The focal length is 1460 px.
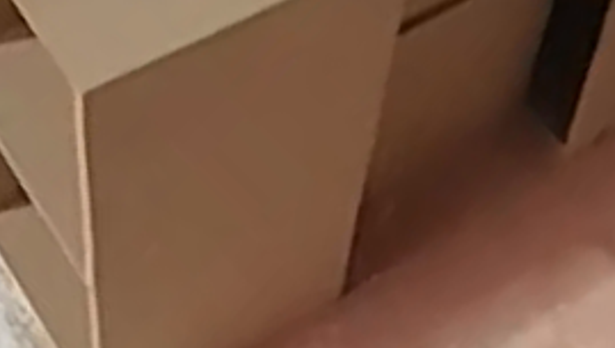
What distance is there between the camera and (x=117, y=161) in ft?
1.353

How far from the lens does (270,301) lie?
55.7 cm

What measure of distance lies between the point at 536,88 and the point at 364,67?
0.609 ft

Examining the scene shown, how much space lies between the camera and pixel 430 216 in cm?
61.4

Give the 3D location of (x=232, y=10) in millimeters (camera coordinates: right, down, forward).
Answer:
(-20, -44, 392)

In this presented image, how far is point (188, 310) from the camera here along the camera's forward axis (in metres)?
0.526

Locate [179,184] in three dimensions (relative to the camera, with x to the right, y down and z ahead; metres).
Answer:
(-0.039, 0.003, 0.448)

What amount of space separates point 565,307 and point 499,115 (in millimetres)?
87

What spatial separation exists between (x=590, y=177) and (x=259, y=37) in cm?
26.9

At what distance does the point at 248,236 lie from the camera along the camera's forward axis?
50.7cm

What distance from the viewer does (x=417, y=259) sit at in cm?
60.5

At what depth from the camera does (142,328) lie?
516mm

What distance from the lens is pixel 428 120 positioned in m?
0.626

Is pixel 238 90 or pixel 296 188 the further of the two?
pixel 296 188

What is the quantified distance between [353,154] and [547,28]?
0.451 ft

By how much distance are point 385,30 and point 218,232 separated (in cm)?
9.4

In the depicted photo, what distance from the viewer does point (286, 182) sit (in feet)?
1.608

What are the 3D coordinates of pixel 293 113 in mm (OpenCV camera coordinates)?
(-4, -19, 456)

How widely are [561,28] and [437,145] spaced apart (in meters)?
0.074
